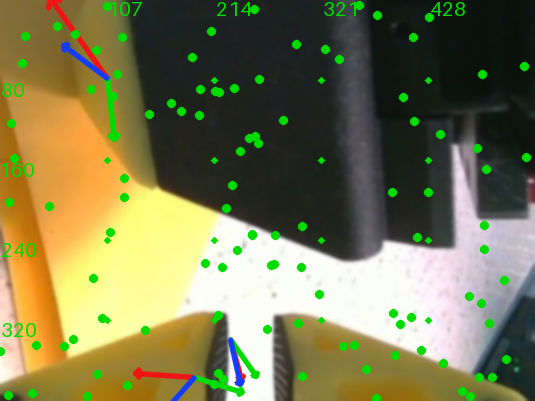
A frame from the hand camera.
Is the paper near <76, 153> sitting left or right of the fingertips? Left.
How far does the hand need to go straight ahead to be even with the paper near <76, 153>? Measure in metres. 0.045 metres.
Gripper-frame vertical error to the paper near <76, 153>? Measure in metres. Up by 0.011 metres.
